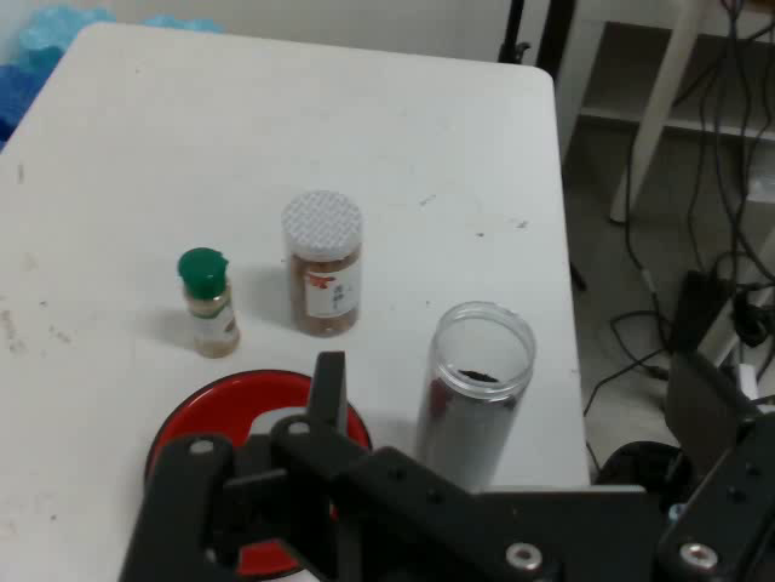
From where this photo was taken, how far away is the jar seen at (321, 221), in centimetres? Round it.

57cm

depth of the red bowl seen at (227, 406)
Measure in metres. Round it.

0.55m

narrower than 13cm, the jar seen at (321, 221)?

yes

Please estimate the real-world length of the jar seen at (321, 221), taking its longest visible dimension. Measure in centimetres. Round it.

13cm

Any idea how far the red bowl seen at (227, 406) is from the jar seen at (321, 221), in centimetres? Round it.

16cm

